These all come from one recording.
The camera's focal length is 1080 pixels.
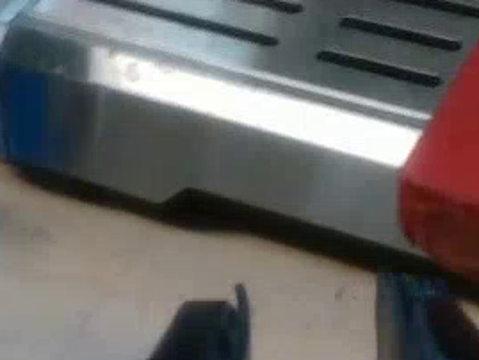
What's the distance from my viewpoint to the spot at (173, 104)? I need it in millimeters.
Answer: 300 mm
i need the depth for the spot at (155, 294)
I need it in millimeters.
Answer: 321 mm
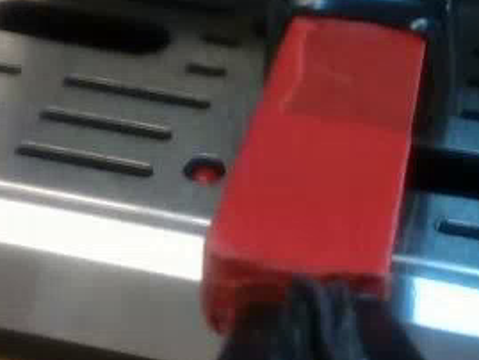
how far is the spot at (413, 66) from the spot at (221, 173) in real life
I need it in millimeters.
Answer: 144 mm
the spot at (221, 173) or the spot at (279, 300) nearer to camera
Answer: The spot at (279, 300)
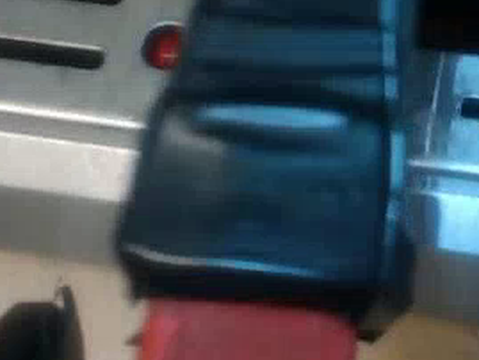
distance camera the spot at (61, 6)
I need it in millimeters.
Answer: 232 mm
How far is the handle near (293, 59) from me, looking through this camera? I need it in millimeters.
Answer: 103 mm
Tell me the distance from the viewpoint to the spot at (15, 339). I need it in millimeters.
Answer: 107 mm
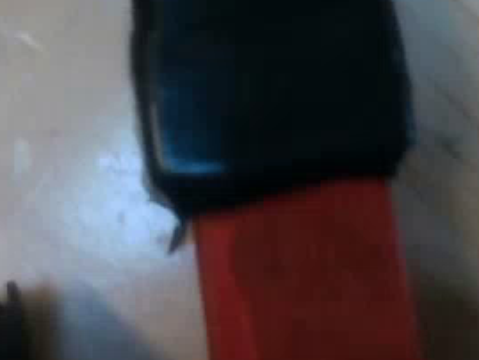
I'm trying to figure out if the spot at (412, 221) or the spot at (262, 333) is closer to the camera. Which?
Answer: The spot at (262, 333)
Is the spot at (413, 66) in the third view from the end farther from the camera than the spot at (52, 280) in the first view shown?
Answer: No
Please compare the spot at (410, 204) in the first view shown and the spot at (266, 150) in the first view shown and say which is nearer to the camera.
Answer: The spot at (410, 204) in the first view shown
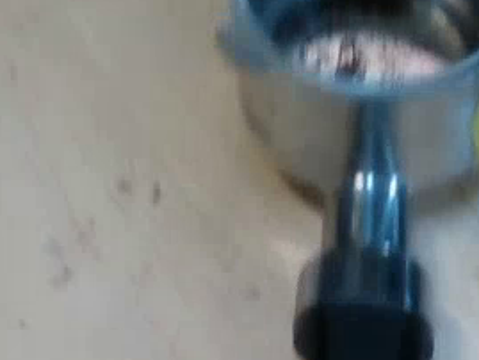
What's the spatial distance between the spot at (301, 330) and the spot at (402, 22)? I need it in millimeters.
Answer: 77 mm
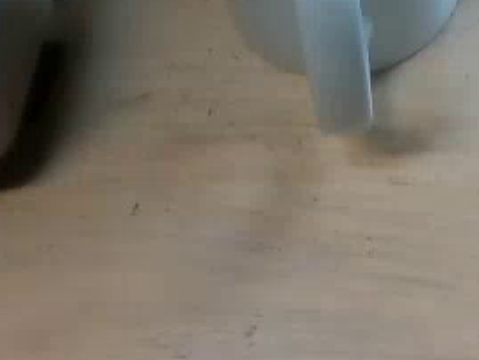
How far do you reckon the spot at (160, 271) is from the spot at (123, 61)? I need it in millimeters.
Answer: 86 mm
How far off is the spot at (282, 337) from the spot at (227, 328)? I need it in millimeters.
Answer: 16 mm
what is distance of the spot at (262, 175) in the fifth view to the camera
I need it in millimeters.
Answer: 238 mm
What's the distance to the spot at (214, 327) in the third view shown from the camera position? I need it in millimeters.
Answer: 97 mm
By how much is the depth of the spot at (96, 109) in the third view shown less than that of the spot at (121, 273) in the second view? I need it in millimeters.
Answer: 41 mm
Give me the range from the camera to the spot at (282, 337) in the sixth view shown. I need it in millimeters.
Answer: 304 mm
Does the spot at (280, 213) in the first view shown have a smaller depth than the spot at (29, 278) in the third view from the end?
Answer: No
